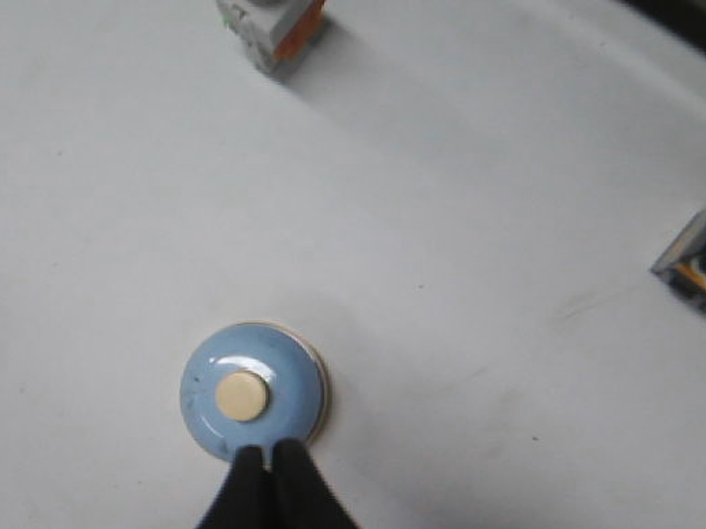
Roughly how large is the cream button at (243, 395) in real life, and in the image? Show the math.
Actual span ≈ 1.9 cm
Edges: (219, 408), (265, 385)
Span in pixels = √((265 − 219)² + (408 − 385)²) = 51 px
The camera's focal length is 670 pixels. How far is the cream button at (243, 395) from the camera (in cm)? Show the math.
Depth = focal length × actual span / span in pixels = 670 × 1.9 / 51 = 25.0 cm
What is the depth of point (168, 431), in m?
0.299
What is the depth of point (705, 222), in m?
0.263
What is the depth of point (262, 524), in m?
0.089
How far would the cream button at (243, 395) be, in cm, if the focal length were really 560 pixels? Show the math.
Depth = focal length × actual span / span in pixels = 560 × 1.9 / 51 = 20.9 cm
